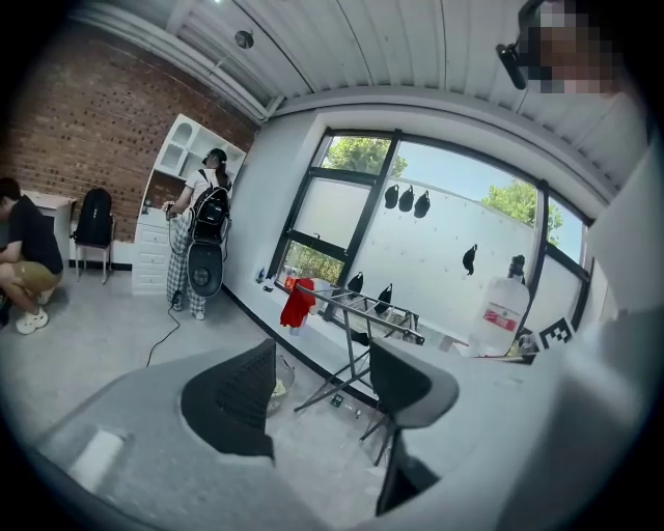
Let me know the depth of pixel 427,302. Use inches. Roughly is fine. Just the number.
49
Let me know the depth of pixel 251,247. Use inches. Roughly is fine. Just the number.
68
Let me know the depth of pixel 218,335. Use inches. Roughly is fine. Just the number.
47
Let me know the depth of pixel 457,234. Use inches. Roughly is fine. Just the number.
46
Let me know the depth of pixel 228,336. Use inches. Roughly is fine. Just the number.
49
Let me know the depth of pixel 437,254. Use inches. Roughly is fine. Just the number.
49
